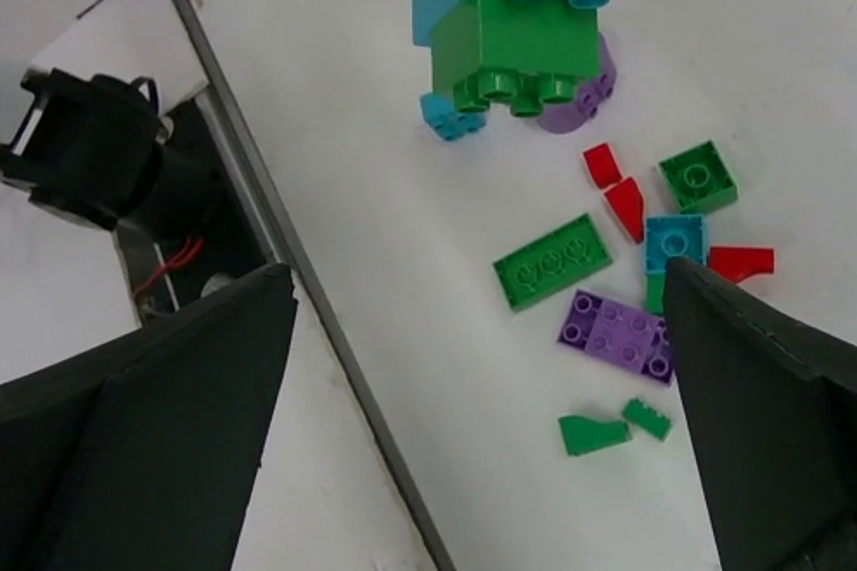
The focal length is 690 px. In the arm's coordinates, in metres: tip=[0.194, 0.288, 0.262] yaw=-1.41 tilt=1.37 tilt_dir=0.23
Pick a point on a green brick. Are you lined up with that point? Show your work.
Green brick: pixel (565, 255)
Going straight down, the gripper lands at: (649, 425)
Gap right in the picture ≈ -0.036 m
Gap up in the picture ≈ 0.095 m
Picture right, in the arm's axes = (cos(yaw), sin(yaw)) = (cos(-1.41), sin(-1.41)) = (0.160, -0.987)
Picture up, in the arm's axes = (-sin(yaw), cos(yaw)) = (0.987, 0.160)
Move = gap right * picture right + gap up * picture up = -0.036 * (0.160, -0.987) + 0.095 * (0.987, 0.160) = (0.088, 0.051) m
New position = tip + move = (0.194, 0.288) + (0.088, 0.051) = (0.282, 0.339) m
Length of the move = sqrt(0.088^2 + 0.051^2) = 0.102 m
Lined up (within 0.02 m)? 0.102 >= 0.02, so no
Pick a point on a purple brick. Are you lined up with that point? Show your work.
Purple brick: pixel (570, 116)
Going straight down, the gripper lands at: (649, 425)
Gap right in the picture ≈ -0.025 m
Gap up in the picture ≈ 0.178 m
Picture right, in the arm's axes = (cos(yaw), sin(yaw)) = (cos(-1.41), sin(-1.41)) = (0.160, -0.987)
Picture up, in the arm's axes = (-sin(yaw), cos(yaw)) = (0.987, 0.160)
Move = gap right * picture right + gap up * picture up = -0.025 * (0.160, -0.987) + 0.178 * (0.987, 0.160) = (0.172, 0.053) m
New position = tip + move = (0.194, 0.288) + (0.172, 0.053) = (0.366, 0.341) m
Length of the move = sqrt(0.172^2 + 0.053^2) = 0.180 m
Lined up (within 0.02 m)? 0.180 >= 0.02, so no
